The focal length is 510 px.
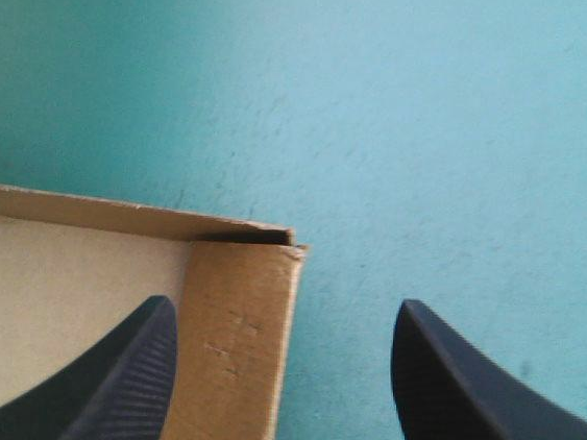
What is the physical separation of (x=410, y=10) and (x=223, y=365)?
0.854ft

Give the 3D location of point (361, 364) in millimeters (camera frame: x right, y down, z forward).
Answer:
(42, 89, 324)

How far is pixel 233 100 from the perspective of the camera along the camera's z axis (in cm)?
33.5

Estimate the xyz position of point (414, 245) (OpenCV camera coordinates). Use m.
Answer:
(0.078, 0.016, 0.335)

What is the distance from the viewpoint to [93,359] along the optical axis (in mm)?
89

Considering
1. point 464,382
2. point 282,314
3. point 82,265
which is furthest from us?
point 82,265

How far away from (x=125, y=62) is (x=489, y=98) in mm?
243

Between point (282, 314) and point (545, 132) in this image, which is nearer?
point (282, 314)

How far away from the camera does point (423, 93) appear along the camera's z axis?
0.34 meters

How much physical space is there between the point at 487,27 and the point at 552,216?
5.27 inches

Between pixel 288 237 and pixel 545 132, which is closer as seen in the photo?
pixel 288 237

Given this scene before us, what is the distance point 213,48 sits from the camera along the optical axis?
13.29 inches

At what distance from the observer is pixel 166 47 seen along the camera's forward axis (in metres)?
0.34

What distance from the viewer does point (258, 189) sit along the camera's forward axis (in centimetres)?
33.0

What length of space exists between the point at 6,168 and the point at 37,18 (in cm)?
10.2

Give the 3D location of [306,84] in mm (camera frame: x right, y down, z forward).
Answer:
(8, -90, 339)

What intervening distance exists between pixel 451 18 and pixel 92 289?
11.57 inches

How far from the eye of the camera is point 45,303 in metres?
0.31

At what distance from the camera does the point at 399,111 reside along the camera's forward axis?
1.124 ft

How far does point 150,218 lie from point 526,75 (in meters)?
0.27

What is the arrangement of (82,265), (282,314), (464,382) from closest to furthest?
(464,382)
(282,314)
(82,265)

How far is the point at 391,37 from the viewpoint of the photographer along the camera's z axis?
34.7cm
